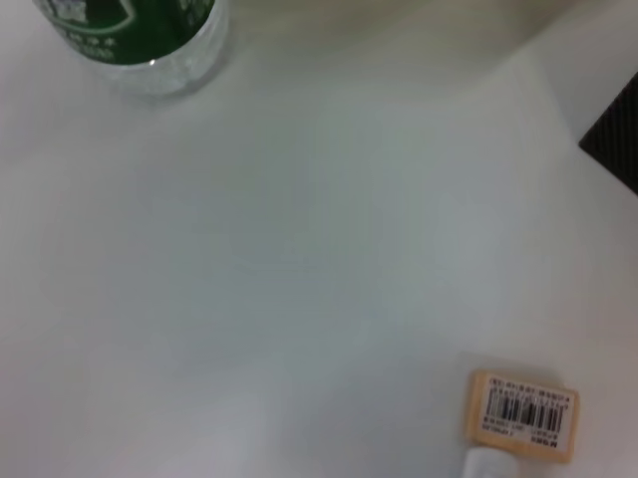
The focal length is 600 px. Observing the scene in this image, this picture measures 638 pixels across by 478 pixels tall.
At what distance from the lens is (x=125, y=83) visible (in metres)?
0.221

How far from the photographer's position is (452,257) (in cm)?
21.0

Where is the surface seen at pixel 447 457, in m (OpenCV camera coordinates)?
(0.039, 0.069, 0.193)

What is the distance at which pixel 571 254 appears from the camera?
207 mm

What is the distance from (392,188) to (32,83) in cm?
14.6

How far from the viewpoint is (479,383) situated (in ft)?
0.612

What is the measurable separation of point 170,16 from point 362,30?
77 millimetres

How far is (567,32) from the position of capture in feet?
0.750

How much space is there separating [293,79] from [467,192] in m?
0.079

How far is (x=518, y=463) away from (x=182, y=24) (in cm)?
17.6

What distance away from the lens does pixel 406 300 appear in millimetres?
207

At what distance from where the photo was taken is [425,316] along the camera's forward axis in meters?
0.205

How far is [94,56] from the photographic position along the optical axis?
203mm

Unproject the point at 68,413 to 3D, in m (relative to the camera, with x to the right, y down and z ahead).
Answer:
(-0.086, 0.058, 0.205)

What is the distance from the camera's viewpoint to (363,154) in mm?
222

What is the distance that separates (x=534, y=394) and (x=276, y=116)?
0.132 meters

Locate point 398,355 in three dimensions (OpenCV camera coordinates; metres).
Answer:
(0.024, 0.039, 0.203)

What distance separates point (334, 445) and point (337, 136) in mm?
109
